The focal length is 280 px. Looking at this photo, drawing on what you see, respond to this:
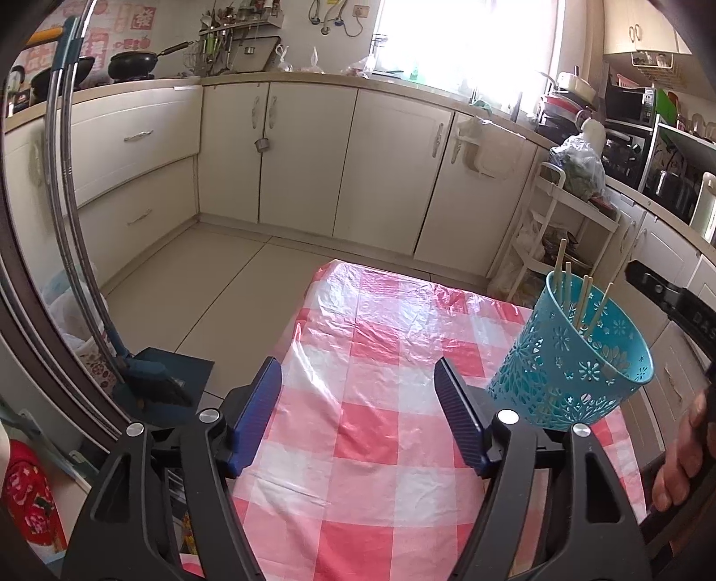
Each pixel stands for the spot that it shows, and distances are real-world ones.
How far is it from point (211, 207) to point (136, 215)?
0.452m

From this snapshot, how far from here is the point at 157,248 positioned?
1016 mm

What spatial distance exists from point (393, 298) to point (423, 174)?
2.638 ft

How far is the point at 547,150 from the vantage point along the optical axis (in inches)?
31.85

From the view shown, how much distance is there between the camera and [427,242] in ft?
3.826

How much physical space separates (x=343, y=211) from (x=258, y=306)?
538mm

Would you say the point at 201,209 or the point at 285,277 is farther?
the point at 201,209

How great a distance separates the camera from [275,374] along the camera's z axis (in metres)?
0.113

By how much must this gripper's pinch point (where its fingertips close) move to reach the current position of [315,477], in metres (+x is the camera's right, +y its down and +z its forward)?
(-0.032, 0.112, 0.047)

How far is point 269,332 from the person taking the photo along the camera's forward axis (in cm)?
84.7

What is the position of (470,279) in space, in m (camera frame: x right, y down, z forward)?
(0.539, -0.053, 1.228)

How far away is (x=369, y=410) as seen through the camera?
0.239m

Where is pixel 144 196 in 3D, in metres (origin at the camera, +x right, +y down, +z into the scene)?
(-0.847, -0.375, 0.816)

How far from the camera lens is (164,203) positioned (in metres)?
0.957

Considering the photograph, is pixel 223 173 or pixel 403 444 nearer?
pixel 403 444

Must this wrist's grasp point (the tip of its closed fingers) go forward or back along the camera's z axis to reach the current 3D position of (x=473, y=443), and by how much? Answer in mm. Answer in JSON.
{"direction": "back", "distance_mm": 61}

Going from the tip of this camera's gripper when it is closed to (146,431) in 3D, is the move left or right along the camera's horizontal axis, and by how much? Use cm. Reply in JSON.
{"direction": "left", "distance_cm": 6.6}

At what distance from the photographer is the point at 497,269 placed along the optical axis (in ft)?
3.778

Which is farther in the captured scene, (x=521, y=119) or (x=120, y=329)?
(x=521, y=119)

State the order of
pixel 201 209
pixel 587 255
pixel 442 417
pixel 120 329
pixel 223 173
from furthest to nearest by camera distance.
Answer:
1. pixel 201 209
2. pixel 223 173
3. pixel 587 255
4. pixel 120 329
5. pixel 442 417

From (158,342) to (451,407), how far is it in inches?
35.69

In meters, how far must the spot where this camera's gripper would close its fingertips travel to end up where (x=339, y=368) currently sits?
0.147

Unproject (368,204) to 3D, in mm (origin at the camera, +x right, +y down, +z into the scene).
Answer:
(50, -359, 1108)

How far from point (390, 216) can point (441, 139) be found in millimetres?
392

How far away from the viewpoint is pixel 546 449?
0.056 m

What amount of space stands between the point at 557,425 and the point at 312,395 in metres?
0.212

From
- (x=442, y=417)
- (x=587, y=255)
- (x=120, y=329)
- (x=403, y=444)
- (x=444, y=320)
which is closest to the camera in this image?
(x=403, y=444)
